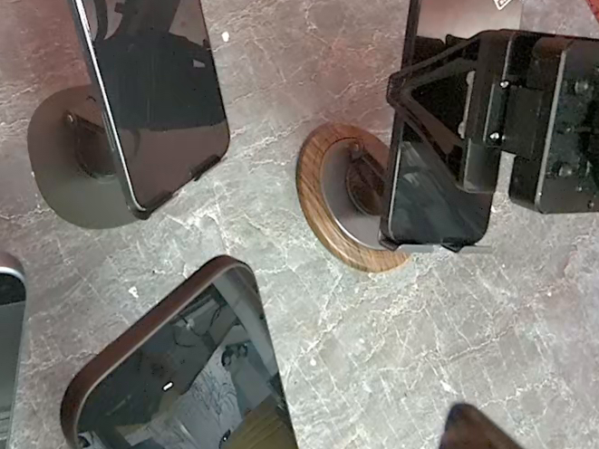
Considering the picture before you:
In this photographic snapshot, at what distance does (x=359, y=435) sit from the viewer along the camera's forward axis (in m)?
0.39

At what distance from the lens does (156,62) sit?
0.27m

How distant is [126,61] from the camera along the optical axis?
0.26 m

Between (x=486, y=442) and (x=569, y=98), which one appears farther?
(x=569, y=98)

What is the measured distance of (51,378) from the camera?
0.966ft

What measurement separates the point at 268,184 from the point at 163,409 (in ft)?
0.76

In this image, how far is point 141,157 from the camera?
0.904 feet

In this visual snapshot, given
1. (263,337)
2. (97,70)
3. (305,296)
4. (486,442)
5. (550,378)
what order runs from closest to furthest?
(486,442)
(263,337)
(97,70)
(305,296)
(550,378)

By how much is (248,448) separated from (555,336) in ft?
1.12

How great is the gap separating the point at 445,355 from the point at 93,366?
1.029ft

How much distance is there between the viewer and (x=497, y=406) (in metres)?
0.46

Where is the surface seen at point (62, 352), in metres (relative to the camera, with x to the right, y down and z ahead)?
(-0.118, 0.060, 0.301)

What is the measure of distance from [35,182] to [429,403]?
265 mm

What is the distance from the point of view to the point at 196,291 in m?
0.18

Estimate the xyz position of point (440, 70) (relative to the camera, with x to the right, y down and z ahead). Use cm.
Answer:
(6.3, -7.0, 31.0)

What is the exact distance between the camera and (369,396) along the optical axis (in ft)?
1.31

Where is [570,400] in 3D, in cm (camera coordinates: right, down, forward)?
(16.6, 10.0, 49.4)

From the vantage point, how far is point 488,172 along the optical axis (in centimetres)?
29.9

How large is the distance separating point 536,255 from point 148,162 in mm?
340

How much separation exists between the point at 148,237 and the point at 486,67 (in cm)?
18.7

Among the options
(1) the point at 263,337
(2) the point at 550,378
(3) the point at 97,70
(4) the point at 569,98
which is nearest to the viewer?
(1) the point at 263,337

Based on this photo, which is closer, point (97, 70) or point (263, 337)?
point (263, 337)
